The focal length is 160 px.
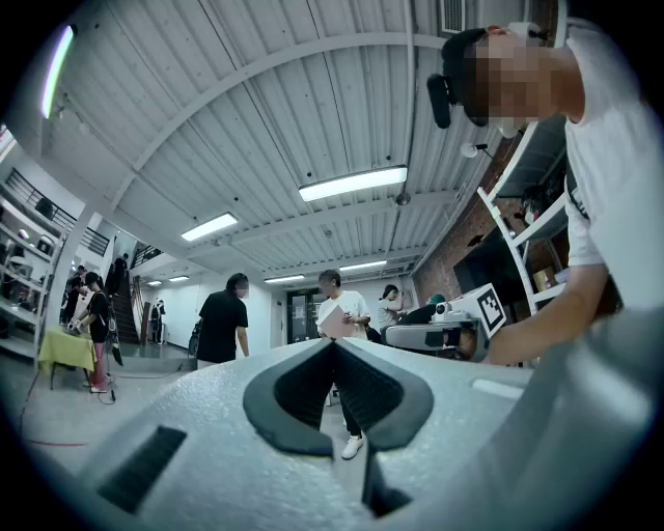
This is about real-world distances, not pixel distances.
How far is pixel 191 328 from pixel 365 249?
18.827ft

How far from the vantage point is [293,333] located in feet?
14.901

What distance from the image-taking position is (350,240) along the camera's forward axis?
3530 millimetres

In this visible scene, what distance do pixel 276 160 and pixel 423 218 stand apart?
290.8cm

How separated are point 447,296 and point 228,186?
456.9 centimetres

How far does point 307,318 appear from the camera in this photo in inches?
182.44

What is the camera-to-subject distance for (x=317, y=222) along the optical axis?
2.510 meters

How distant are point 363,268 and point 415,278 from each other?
187.1 centimetres

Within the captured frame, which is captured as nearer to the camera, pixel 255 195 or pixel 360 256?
pixel 255 195

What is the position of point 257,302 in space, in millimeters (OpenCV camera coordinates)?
(-2182, 1149, 4288)

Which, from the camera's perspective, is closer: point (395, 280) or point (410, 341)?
point (410, 341)

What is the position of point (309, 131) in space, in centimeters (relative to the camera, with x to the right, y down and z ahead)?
(-23.7, -141.1, 136.8)

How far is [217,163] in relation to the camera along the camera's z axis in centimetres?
148.4

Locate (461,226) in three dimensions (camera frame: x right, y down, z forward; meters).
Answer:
(2.324, -0.664, 2.316)

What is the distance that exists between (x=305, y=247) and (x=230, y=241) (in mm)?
1639

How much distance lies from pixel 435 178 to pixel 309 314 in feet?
14.942

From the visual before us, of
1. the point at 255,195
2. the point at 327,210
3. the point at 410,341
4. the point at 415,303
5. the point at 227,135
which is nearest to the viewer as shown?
the point at 410,341

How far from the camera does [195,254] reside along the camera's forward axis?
9.796 ft

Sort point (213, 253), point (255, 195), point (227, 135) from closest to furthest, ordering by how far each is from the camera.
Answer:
point (227, 135), point (255, 195), point (213, 253)

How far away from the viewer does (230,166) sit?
1.574 meters

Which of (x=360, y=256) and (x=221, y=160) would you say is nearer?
(x=221, y=160)

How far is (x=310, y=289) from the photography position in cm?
491.1

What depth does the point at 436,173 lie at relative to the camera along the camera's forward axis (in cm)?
191.0
